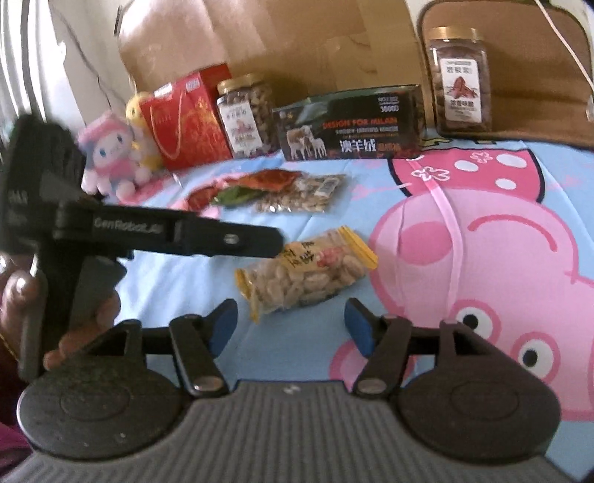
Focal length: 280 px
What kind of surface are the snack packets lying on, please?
A blue cloth with a pink cartoon print
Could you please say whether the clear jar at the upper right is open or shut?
The jar is shut with its lid on.
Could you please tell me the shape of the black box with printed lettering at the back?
Rectangular
Check whether the red gift bag at [186, 119] lies at a greater depth than the dark tin box at [353, 126]. Reply YES or NO.
YES
